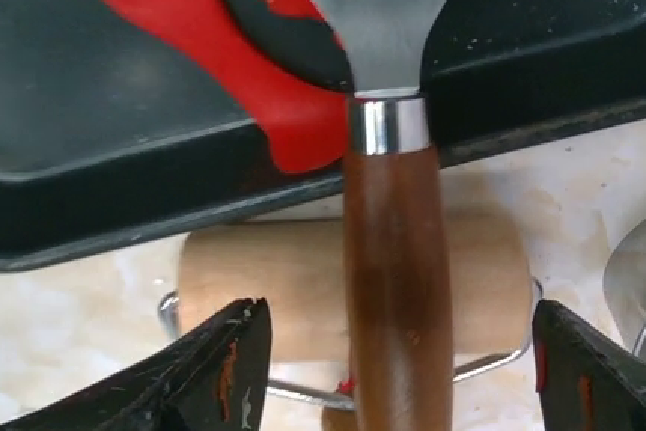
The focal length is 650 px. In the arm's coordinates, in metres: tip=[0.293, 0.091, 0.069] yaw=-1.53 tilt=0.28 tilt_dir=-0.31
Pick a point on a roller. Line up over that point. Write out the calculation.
Roller: pixel (274, 259)
Going straight down, the gripper lands at: (397, 312)
Offset right in the image ≈ -0.029 m
Offset up in the image ≈ -0.003 m
Image right, in the arm's axes = (cos(yaw), sin(yaw)) = (cos(-1.53), sin(-1.53)) = (0.041, -0.999)
Image up, in the arm's axes = (-sin(yaw), cos(yaw)) = (0.999, 0.041)
Move = offset right × image right + offset up × image up = -0.029 × (0.041, -0.999) + (-0.003) × (0.999, 0.041) = (-0.004, 0.029) m
New position = tip + move = (0.293, 0.091) + (-0.004, 0.029) = (0.289, 0.120) m
Distance to move = √((-0.004)² + 0.029²) = 0.029 m
Lined up already (within 0.02 m)? 0.029 ≥ 0.02, so no
